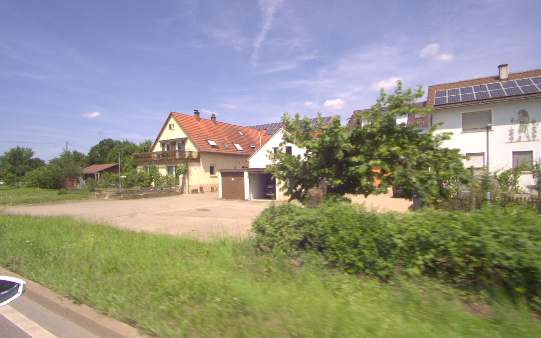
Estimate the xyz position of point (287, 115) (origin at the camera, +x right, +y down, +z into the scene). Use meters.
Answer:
(0.43, -1.44, 7.03)

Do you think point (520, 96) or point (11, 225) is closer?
point (11, 225)

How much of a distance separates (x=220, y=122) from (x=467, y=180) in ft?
124

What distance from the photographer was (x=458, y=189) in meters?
17.7

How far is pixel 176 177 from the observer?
2919 centimetres

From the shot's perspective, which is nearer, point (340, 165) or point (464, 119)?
point (340, 165)

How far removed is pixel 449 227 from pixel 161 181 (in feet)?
97.4

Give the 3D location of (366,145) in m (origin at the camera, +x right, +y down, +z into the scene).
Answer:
(2.31, -0.66, 6.68)

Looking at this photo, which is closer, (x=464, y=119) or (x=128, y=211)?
(x=128, y=211)

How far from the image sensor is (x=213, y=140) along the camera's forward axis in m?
34.1

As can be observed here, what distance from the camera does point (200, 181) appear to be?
31379mm

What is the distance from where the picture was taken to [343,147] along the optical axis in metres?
6.19

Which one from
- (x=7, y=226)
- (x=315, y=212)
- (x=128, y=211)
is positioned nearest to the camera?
(x=315, y=212)

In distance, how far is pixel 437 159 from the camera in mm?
5488

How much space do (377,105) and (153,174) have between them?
29.9 m

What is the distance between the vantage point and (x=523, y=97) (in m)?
17.7

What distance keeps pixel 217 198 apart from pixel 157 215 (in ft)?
36.3

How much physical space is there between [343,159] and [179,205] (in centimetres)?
1544

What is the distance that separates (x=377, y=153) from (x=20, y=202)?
25.2m

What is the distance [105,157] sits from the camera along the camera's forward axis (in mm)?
77596

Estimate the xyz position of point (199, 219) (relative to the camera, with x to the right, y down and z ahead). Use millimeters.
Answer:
(-3331, 2056, 12961)

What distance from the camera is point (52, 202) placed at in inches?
783

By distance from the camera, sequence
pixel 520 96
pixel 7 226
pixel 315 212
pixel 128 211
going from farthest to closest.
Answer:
pixel 520 96, pixel 128 211, pixel 7 226, pixel 315 212
